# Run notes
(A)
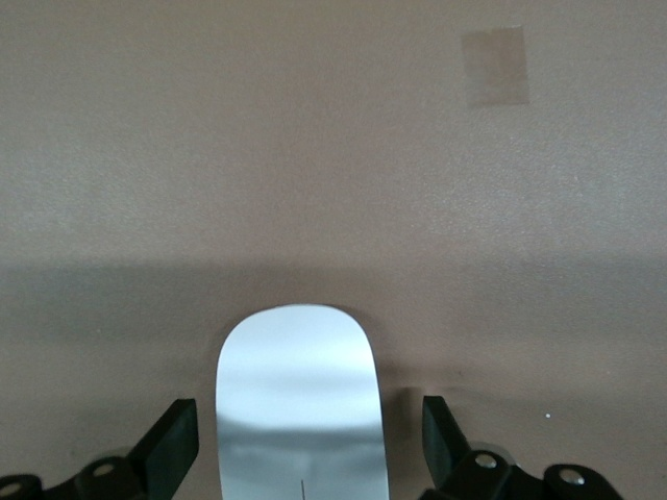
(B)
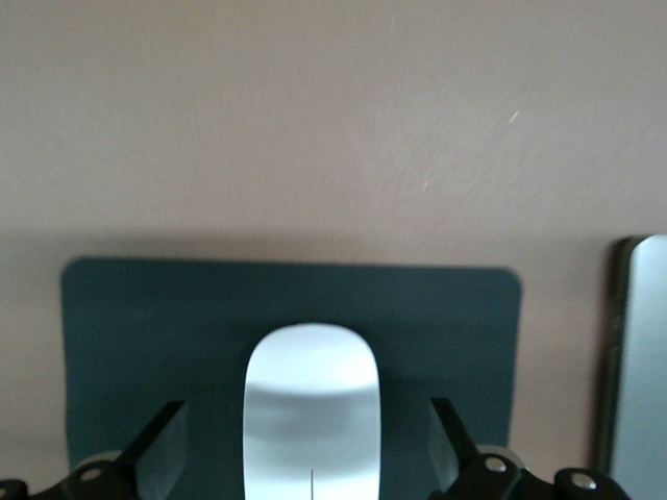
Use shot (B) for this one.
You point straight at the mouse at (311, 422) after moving 0.001 metres left and 0.011 metres down.
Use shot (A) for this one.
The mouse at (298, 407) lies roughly 0.023 metres from the fingertips.
